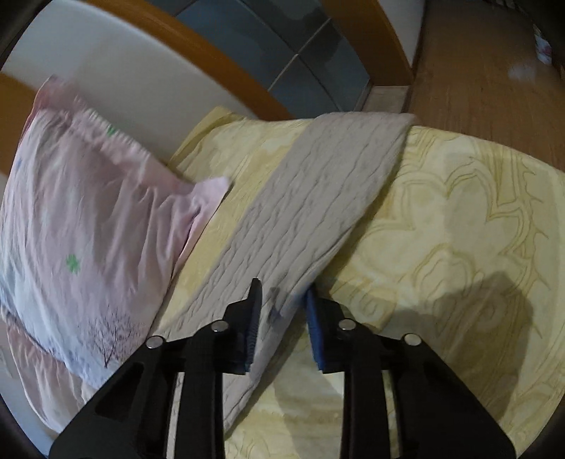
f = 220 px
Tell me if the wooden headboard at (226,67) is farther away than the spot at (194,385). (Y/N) Y.
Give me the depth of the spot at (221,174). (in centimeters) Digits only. 24.4
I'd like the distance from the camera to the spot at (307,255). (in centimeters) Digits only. 12.1
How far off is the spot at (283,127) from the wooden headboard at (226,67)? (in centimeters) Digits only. 29.6
